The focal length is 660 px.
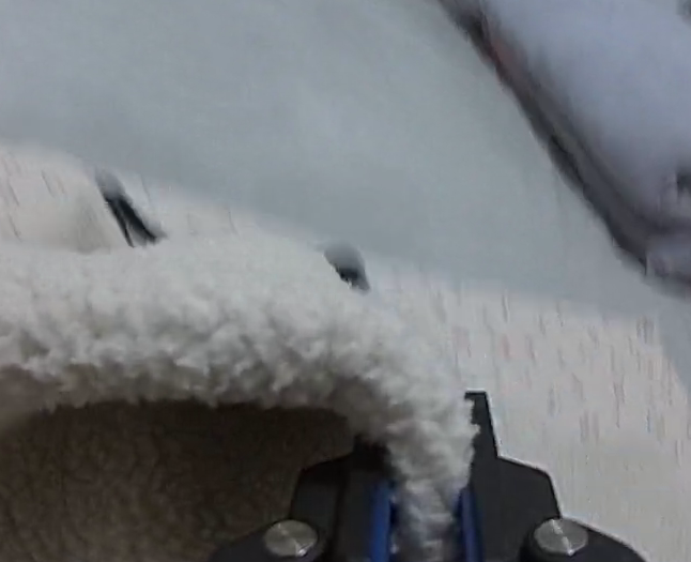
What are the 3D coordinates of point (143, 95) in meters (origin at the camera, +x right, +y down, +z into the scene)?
(-0.168, -0.148, 0.505)

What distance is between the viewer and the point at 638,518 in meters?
0.353

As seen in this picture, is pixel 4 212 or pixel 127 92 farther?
pixel 127 92

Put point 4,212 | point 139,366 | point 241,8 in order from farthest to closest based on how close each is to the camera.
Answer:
point 241,8
point 4,212
point 139,366

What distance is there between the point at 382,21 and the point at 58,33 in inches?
23.31

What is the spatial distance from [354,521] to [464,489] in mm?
18

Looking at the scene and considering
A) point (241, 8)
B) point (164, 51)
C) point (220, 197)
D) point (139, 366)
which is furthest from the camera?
point (241, 8)

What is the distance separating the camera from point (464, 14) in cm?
112.4

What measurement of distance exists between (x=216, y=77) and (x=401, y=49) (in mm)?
405

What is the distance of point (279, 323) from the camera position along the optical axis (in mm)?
86

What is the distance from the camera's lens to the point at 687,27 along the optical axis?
3.044 ft

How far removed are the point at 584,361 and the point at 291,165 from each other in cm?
27.5

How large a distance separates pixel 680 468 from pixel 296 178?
14.19 inches

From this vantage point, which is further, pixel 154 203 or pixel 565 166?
pixel 565 166

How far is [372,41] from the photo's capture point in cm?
87.4

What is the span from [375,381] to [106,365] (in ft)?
0.117

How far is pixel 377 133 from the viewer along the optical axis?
0.635 metres

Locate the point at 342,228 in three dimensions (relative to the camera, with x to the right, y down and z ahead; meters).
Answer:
(-0.002, -0.038, 0.475)

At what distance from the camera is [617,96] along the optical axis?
70.0 cm

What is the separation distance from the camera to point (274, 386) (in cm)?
8.6

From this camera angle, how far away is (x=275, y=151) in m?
0.523

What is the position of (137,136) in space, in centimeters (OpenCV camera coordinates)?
(-15.4, -10.4, 45.7)

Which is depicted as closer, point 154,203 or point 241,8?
point 154,203
